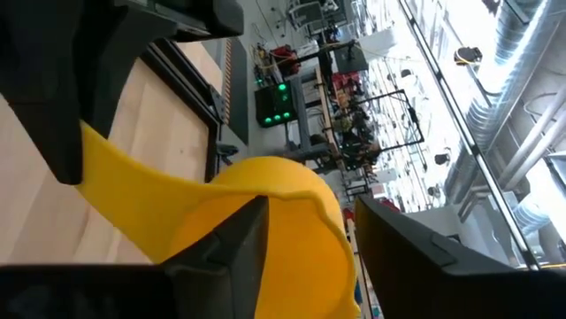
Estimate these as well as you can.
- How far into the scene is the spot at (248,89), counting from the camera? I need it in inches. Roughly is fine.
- Around 136 in.
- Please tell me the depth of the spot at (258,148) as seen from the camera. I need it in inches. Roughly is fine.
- Estimated at 131 in.
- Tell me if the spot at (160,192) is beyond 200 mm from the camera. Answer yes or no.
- No
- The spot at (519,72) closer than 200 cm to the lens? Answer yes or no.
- No
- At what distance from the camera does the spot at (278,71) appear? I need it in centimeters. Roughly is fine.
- Around 424 cm.
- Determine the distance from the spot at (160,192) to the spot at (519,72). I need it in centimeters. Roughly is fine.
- About 407 cm apart.
